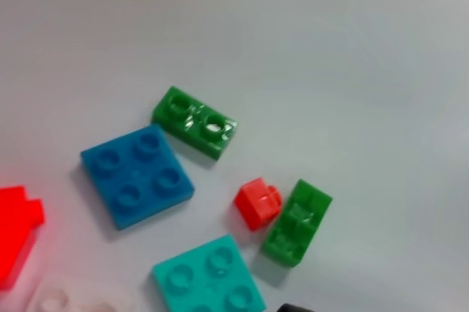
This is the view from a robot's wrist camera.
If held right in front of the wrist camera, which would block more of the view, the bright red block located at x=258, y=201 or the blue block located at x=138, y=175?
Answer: The blue block.
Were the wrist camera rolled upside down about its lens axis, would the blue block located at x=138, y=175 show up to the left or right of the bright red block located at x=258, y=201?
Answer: Right.
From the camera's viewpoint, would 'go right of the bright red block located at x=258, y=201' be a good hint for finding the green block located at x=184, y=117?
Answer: No.
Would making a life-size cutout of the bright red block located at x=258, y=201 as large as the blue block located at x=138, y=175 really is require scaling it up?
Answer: Yes.
